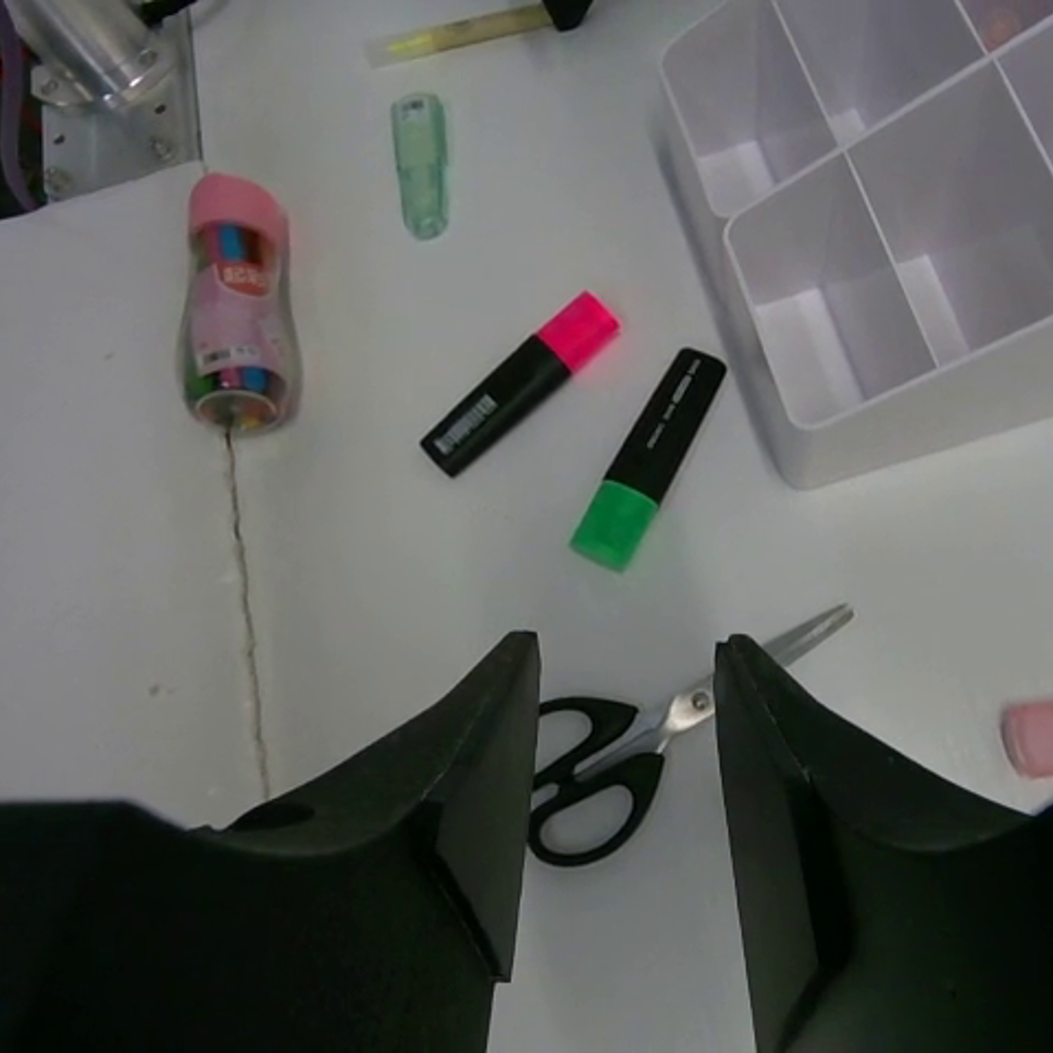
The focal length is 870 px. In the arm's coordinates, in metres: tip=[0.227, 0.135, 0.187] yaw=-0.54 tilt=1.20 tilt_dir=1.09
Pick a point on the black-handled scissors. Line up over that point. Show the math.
Black-handled scissors: pixel (646, 757)
Going straight down, the gripper lands at: (698, 761)
Error right in the image ~ -0.021 m
Error up in the image ~ 0.002 m
Image right, in the arm's axes = (cos(yaw), sin(yaw)) = (cos(-0.54), sin(-0.54)) = (0.858, -0.514)
Image up, in the arm's axes = (-sin(yaw), cos(yaw)) = (0.514, 0.858)
Move = error right * image right + error up * image up = -0.021 * (0.858, -0.514) + 0.002 * (0.514, 0.858) = (-0.017, 0.013) m
Target = tip + move = (0.227, 0.135) + (-0.017, 0.013) = (0.210, 0.148) m
Distance to move = sqrt((-0.017)**2 + 0.013**2) = 0.021 m
Lined up before the move (within 0.02 m)? 0.021 >= 0.02, so no
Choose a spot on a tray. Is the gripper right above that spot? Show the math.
Tray: pixel (865, 450)
Going straight down, the gripper lands at: (698, 761)
Error right in the image ~ 0.069 m
Error up in the image ~ 0.114 m
Image right, in the arm's axes = (cos(yaw), sin(yaw)) = (cos(-0.54), sin(-0.54)) = (0.858, -0.514)
Image up, in the arm's axes = (-sin(yaw), cos(yaw)) = (0.514, 0.858)
Move = error right * image right + error up * image up = 0.069 * (0.858, -0.514) + 0.114 * (0.514, 0.858) = (0.118, 0.062) m
Target = tip + move = (0.227, 0.135) + (0.118, 0.062) = (0.345, 0.197) m
Distance to move = sqrt(0.118**2 + 0.062**2) = 0.133 m
Lined up (within 0.02 m)? 0.133 >= 0.02, so no
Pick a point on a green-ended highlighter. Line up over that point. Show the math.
Green-ended highlighter: pixel (652, 455)
Going straight down, the gripper lands at: (698, 761)
Error right in the image ~ -0.016 m
Error up in the image ~ 0.126 m
Image right, in the arm's axes = (cos(yaw), sin(yaw)) = (cos(-0.54), sin(-0.54)) = (0.858, -0.514)
Image up, in the arm's axes = (-sin(yaw), cos(yaw)) = (0.514, 0.858)
Move = error right * image right + error up * image up = -0.016 * (0.858, -0.514) + 0.126 * (0.514, 0.858) = (0.051, 0.116) m
Target = tip + move = (0.227, 0.135) + (0.051, 0.116) = (0.278, 0.251) m
Distance to move = sqrt(0.051**2 + 0.116**2) = 0.127 m
Lined up before the move (within 0.02 m)? 0.127 >= 0.02, so no
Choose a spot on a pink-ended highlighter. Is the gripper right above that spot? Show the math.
Pink-ended highlighter: pixel (518, 385)
Going straight down, the gripper lands at: (698, 761)
Error right in the image ~ -0.075 m
Error up in the image ~ 0.164 m
Image right, in the arm's axes = (cos(yaw), sin(yaw)) = (cos(-0.54), sin(-0.54)) = (0.858, -0.514)
Image up, in the arm's axes = (-sin(yaw), cos(yaw)) = (0.514, 0.858)
Move = error right * image right + error up * image up = -0.075 * (0.858, -0.514) + 0.164 * (0.514, 0.858) = (0.020, 0.179) m
Target = tip + move = (0.227, 0.135) + (0.020, 0.179) = (0.247, 0.314) m
Distance to move = sqrt(0.020**2 + 0.179**2) = 0.180 m
Lined up (within 0.02 m)? 0.180 >= 0.02, so no
